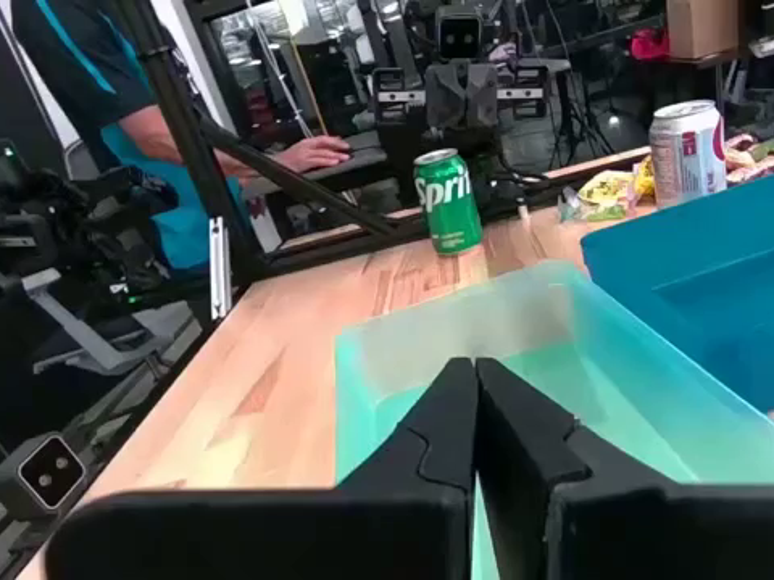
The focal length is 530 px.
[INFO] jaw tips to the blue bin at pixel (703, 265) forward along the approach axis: 33.7 centimeters.
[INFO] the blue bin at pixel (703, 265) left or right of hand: Right.
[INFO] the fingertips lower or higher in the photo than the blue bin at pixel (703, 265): Lower.
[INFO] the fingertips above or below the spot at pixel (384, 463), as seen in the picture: Above.
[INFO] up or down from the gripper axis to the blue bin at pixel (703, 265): Down.
